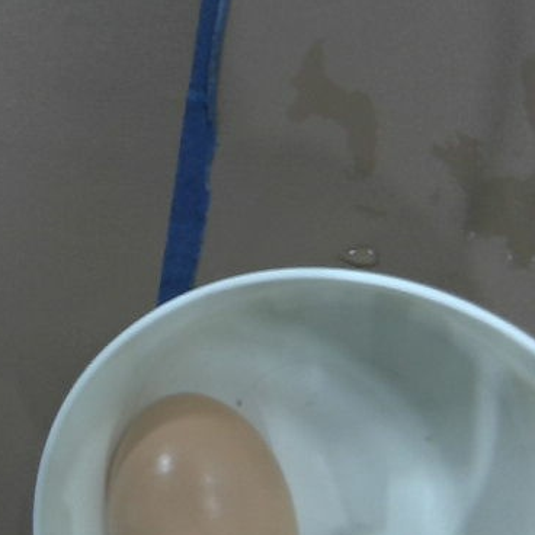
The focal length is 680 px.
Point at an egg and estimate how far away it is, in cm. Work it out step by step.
Location: (196, 486)
Edges: (108, 474), (282, 474)
Span in the image = 282 − 108 = 174 px
Actual span ≈ 4.3 cm
Distance = focal length × actual span / span in the image = 680 × 4.3 / 174 = 16.8 cm
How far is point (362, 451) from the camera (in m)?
0.165
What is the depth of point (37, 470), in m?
0.201
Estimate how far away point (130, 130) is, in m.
0.181
